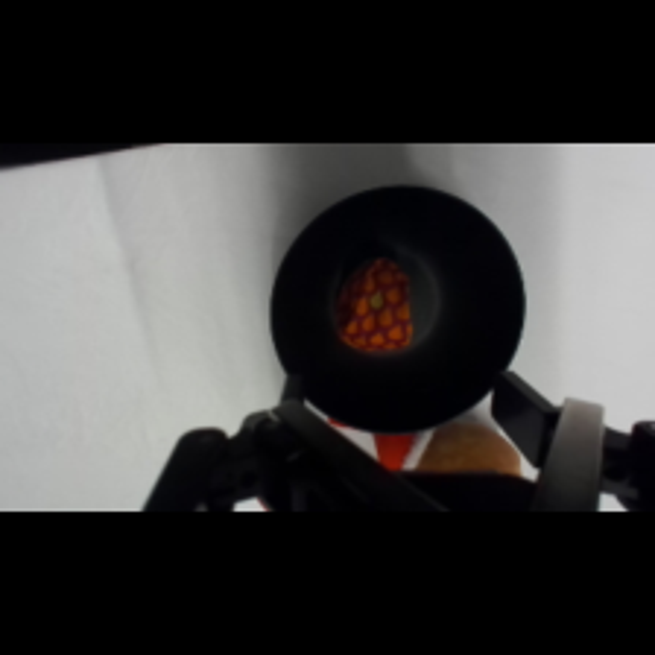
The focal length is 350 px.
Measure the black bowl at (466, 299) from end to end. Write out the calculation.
True size ≈ 17.7 cm
Opposite edges: (273, 309), (521, 309)
Apparent size = 521 − 273 = 248 px
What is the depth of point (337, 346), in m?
0.303
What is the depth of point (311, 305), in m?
0.291
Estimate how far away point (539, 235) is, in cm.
29.1
